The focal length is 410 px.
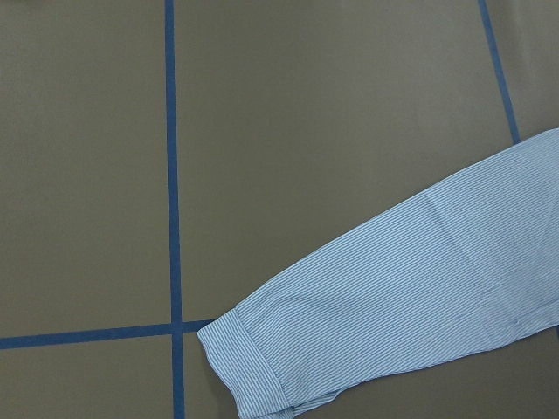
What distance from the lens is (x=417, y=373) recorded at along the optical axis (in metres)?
0.405

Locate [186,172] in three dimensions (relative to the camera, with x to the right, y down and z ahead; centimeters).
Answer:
(-9.8, -4.1, 42.6)

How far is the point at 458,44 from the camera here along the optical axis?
0.509 metres

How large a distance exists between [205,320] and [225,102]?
0.769ft

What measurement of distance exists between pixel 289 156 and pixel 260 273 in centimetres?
13.1

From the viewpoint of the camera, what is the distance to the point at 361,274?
0.420 m

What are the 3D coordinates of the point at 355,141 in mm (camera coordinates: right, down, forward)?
(85, -79, 458)

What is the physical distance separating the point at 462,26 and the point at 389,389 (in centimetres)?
44.5

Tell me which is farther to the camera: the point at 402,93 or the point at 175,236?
the point at 402,93

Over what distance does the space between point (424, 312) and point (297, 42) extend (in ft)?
1.106

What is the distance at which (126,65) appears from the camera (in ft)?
1.466

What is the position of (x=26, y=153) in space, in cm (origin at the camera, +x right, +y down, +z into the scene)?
(-25.6, -5.9, 41.0)

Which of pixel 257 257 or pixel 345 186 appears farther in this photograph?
pixel 345 186

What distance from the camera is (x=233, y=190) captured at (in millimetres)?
427

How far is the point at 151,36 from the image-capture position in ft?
1.507

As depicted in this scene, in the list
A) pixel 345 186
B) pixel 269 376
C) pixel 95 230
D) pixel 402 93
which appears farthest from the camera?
pixel 402 93

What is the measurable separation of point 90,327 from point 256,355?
0.514 feet

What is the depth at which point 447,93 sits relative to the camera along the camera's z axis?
48.9 centimetres

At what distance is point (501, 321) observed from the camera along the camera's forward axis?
1.400ft

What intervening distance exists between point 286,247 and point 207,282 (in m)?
0.087

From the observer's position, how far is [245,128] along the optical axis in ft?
1.463

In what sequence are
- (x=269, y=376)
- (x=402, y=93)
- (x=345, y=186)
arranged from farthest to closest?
(x=402, y=93) > (x=345, y=186) > (x=269, y=376)

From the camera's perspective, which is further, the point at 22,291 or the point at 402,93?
the point at 402,93
